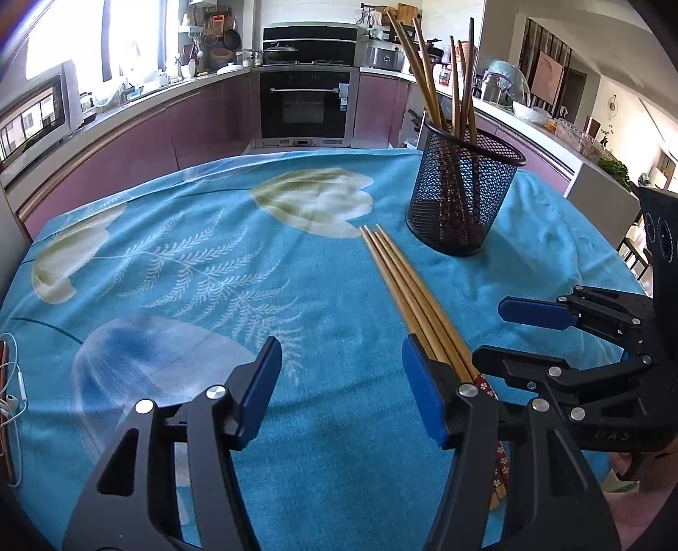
**Which is farther away in this picture, the surface at x=318, y=81 or the surface at x=402, y=413?**
The surface at x=318, y=81.

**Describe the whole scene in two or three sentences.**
A table covered with a blue cloth printed with pale leaves and fern shapes stands in a kitchen with purple cabinets and a built-in oven. Several wooden chopsticks lie on the cloth near a black mesh cup holding more sticks. Black gripper jaws with blue pads reach in from the bottom and right of the view.

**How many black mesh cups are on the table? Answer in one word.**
One

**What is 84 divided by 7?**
It is 12.

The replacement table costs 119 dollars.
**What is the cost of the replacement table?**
119 dollars

**Find the distance between the blue floral cloth at x=212, y=271 and the camera. I need it in cm. No need to be exact. Spell it out.**
Eighteen centimetres.

**How far does the surface at x=535, y=235 lie from the point of view of this shot? I need it in cm. No need to be exact. Spell it out.**
Twenty-five centimetres.

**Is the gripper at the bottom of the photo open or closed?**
It is open.

